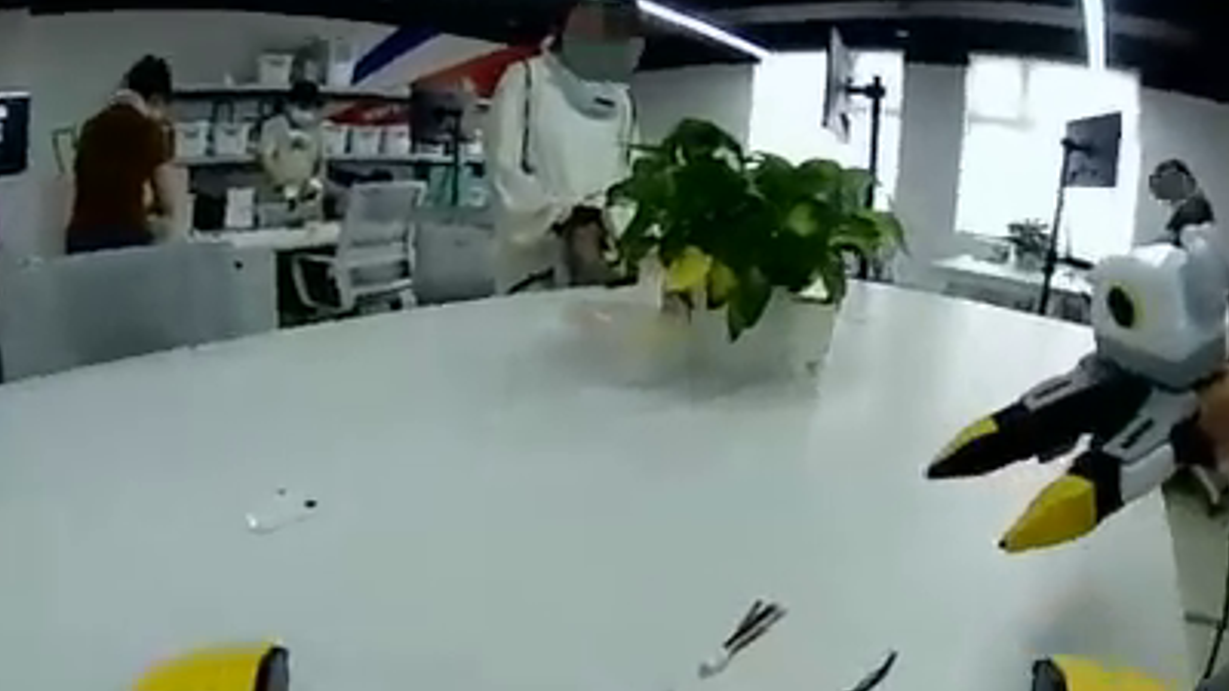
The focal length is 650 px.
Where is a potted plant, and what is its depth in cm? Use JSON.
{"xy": [751, 241], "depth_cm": 75.0}
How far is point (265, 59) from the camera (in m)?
4.36
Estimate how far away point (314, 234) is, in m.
2.72
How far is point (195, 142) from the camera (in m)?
4.01
